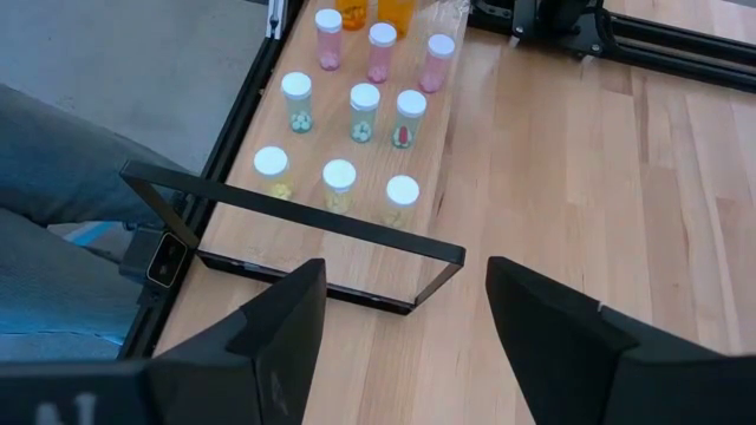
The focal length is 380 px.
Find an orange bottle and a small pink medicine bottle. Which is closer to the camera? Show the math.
Orange bottle: at (399, 17), depth ~ 43.6 cm
Small pink medicine bottle: at (440, 54), depth ~ 38.1 cm
Compare the depths: 38.1 < 43.6
Closer to the camera: small pink medicine bottle
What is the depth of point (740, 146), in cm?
50.4
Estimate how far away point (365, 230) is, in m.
0.217
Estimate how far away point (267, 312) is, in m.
0.071
